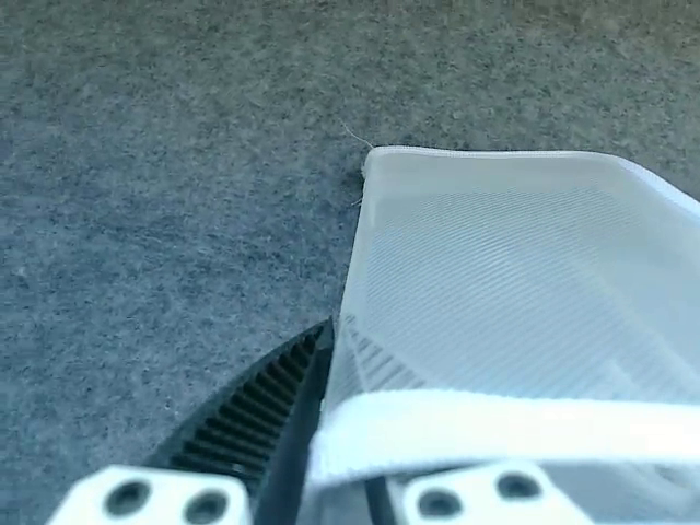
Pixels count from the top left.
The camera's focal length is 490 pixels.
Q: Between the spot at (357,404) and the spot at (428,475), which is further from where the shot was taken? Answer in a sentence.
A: Of the spot at (428,475) and the spot at (357,404), the one with the larger depth is the spot at (357,404).
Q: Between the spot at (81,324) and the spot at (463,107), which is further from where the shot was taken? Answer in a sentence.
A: Of the spot at (463,107) and the spot at (81,324), the one with the larger depth is the spot at (463,107).
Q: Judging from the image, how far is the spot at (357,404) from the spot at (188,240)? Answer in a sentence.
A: The real-world distance between the spot at (357,404) and the spot at (188,240) is approximately 18.0 centimeters.
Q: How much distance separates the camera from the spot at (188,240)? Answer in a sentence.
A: The distance from the camera to the spot at (188,240) comes out to 25.7 centimeters.
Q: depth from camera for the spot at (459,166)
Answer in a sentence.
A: From the viewpoint of this photo, the spot at (459,166) is 26.6 centimeters away.
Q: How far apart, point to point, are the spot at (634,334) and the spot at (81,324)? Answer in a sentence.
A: The distance from the spot at (634,334) to the spot at (81,324) is 27.0 centimeters.
